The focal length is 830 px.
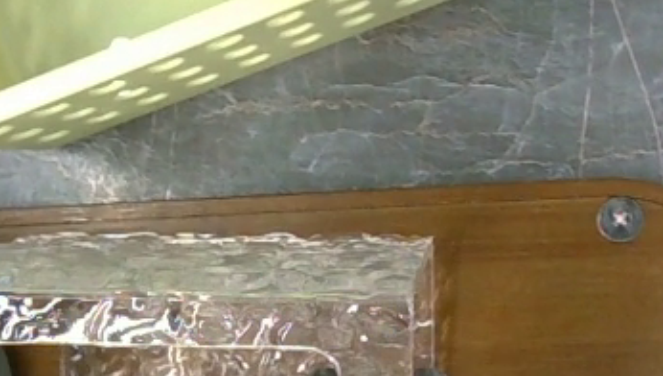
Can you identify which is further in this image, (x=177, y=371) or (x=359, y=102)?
(x=359, y=102)

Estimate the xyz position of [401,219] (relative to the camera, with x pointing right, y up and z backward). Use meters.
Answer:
(0.019, -0.009, -0.218)

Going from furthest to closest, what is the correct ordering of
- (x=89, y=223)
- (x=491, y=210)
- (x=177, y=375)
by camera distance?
(x=89, y=223), (x=491, y=210), (x=177, y=375)

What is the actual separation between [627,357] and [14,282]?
5.86 inches

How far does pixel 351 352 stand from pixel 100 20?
155 mm

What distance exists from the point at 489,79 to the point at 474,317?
0.232 ft

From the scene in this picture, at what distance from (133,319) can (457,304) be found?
10.1 centimetres

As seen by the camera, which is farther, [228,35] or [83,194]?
[83,194]

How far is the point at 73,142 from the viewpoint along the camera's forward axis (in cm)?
25.8

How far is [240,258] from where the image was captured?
0.165 m

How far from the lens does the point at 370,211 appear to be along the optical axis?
9.09 inches

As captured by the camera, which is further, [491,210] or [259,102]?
[259,102]

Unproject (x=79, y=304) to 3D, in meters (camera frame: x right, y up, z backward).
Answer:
(-0.043, -0.020, -0.143)

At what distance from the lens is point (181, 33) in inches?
6.60

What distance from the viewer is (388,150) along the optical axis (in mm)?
245

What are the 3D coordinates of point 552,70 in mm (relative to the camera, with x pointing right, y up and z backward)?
(64, 33, -239)

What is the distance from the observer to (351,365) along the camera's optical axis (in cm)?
13.8

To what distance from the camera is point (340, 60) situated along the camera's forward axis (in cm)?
24.8

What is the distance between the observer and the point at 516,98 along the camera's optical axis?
24.0 centimetres

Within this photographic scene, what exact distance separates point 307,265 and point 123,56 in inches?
2.18

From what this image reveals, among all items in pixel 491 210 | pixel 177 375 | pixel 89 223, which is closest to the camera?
pixel 177 375

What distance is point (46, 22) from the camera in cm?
25.6

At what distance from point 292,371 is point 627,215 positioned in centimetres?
10.3
